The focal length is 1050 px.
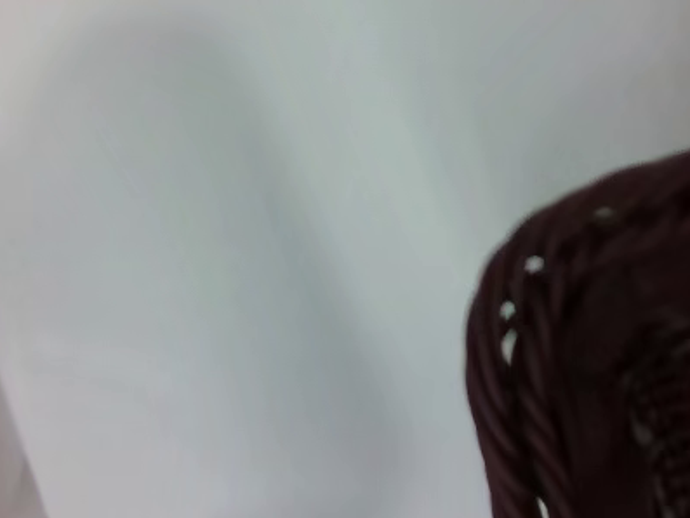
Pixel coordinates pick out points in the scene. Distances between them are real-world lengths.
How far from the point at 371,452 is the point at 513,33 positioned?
0.13 meters

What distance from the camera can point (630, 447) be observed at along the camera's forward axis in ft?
0.93

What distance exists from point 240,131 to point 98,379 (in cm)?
8.6

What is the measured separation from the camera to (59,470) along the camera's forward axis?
323 mm

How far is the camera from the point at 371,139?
0.31 m

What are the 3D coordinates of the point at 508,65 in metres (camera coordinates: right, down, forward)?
(0.047, -0.056, 0.298)

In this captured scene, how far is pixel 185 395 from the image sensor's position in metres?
0.32

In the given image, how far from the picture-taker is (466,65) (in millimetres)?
301

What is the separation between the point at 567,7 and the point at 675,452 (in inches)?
4.96

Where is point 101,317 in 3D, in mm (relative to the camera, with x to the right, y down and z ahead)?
(-73, 17, 322)

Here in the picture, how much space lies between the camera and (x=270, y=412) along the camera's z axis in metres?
0.31

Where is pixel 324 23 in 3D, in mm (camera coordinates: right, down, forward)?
(-6, -70, 310)

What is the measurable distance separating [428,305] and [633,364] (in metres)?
0.06

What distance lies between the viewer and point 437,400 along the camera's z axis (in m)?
0.30

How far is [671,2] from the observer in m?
0.29

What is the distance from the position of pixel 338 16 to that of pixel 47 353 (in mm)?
134

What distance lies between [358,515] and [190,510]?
0.05 metres

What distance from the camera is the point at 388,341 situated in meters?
0.30
